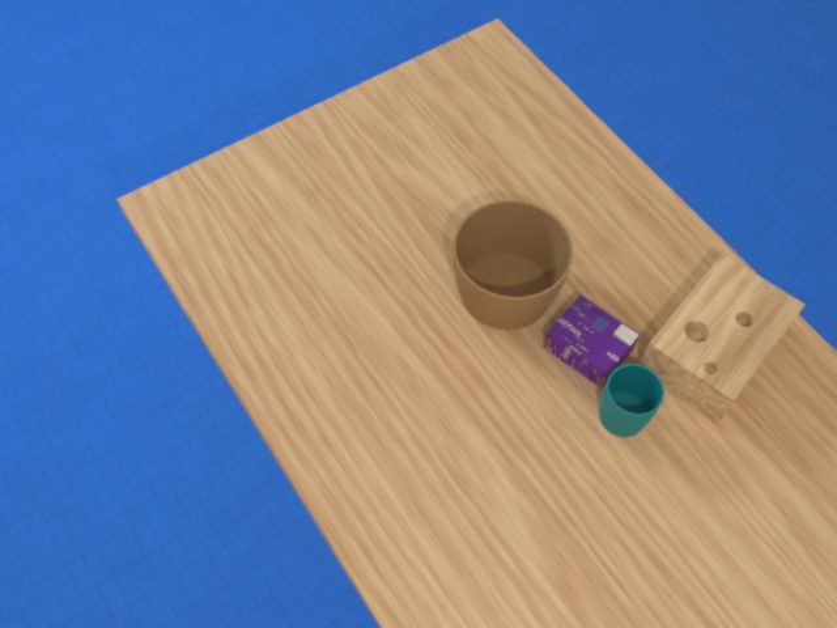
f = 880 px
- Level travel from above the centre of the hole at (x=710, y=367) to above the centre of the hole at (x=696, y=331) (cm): 3.9
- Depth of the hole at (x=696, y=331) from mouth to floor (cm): 1.5
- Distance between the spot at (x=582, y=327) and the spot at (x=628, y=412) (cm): 10.7
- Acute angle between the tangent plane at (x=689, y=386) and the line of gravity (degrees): 0
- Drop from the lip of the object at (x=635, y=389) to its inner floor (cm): 5.0
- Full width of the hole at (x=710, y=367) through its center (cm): 1.3
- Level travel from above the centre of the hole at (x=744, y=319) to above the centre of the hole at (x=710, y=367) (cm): 6.6
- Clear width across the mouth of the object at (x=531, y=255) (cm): 11.0
